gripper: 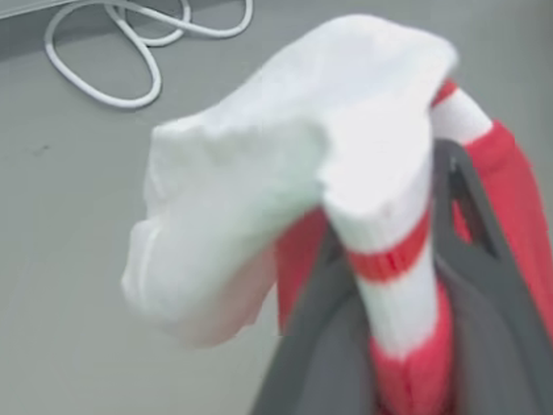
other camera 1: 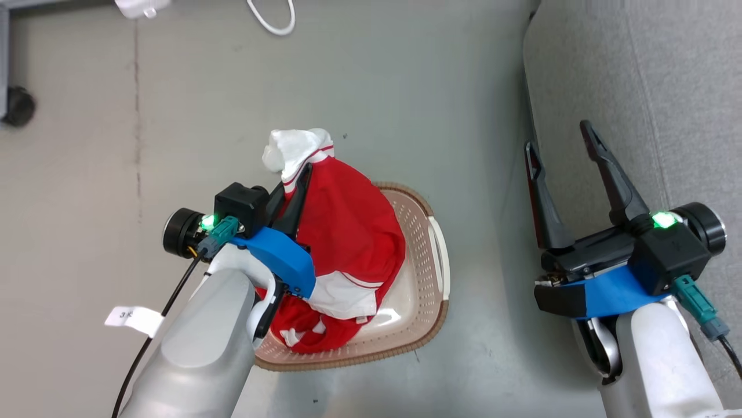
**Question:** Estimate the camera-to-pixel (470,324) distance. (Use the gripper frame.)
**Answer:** About 6.8 cm.

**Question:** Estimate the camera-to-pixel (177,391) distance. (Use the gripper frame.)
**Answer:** About 47.5 cm.

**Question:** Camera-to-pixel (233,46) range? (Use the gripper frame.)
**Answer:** About 65.0 cm.

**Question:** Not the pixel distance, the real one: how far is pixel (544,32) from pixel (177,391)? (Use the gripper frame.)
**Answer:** About 48.9 cm.

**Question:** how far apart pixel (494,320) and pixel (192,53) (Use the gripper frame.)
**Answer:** About 60.9 cm.

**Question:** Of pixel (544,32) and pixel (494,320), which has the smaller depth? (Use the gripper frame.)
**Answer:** Pixel (494,320).

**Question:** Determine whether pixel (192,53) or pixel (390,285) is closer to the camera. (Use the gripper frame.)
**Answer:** Pixel (390,285).

